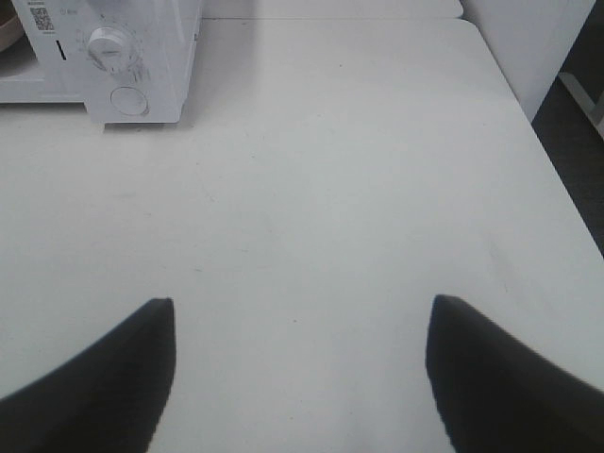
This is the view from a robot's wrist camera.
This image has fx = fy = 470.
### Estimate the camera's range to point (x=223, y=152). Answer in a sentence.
It's roughly 19.8 inches from the lens.

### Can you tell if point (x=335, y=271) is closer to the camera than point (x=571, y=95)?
yes

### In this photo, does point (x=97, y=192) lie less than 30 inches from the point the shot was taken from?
yes

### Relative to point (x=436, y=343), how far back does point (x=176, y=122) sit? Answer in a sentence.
Depth difference is 16.4 inches.

